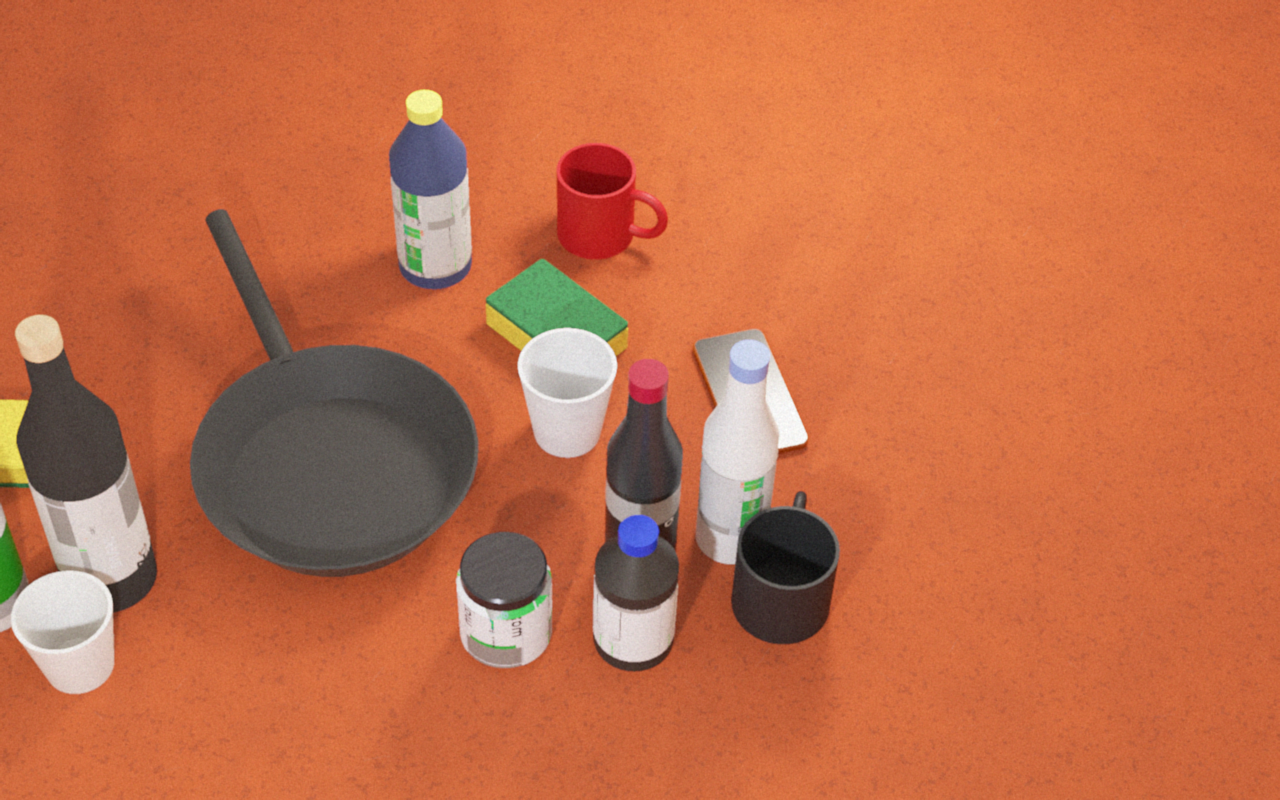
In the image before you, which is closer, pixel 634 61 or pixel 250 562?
pixel 250 562

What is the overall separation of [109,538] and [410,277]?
0.427 meters

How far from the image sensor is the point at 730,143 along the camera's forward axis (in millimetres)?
2016

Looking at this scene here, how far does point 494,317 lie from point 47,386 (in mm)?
482

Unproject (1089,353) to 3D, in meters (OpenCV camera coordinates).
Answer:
(0.411, -0.042, 1.850)

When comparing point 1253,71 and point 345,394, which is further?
point 1253,71

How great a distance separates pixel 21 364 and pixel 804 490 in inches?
27.74

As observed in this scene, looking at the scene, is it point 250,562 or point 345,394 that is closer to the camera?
point 250,562

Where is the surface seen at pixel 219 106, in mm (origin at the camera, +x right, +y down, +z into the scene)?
(-421, -294, 2030)

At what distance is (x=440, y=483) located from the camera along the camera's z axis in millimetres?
1729

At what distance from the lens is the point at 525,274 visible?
184.6cm

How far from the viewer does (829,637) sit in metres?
1.644

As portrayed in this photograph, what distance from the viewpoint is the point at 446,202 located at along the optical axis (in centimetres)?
179.8

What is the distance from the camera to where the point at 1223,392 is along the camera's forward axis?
1.825m

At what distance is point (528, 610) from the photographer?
156.2 centimetres

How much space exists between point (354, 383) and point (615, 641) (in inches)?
14.30

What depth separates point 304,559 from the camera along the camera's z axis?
1674 millimetres
